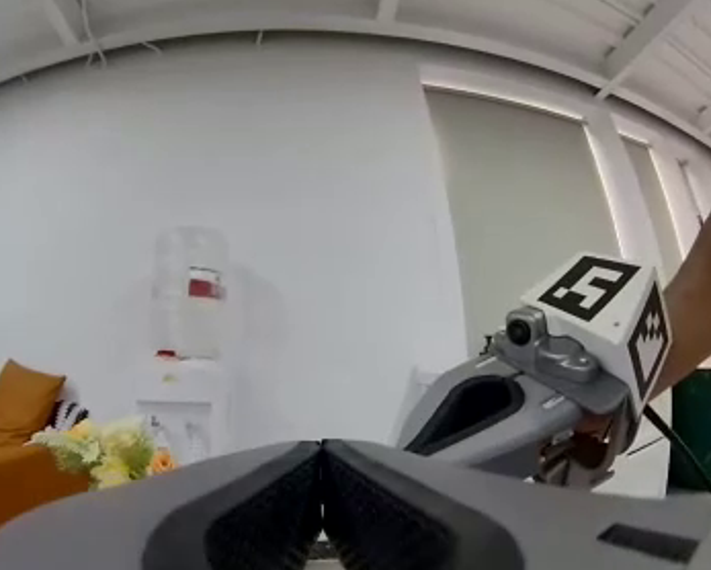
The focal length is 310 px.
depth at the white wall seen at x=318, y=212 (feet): 4.5
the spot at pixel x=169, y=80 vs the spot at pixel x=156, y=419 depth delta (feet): 2.0
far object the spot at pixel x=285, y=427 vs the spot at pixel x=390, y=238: spot at pixel x=390, y=238
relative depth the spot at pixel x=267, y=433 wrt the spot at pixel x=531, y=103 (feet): -2.9
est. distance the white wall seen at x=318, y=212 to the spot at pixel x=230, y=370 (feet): 2.6
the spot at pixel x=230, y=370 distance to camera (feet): 3.7
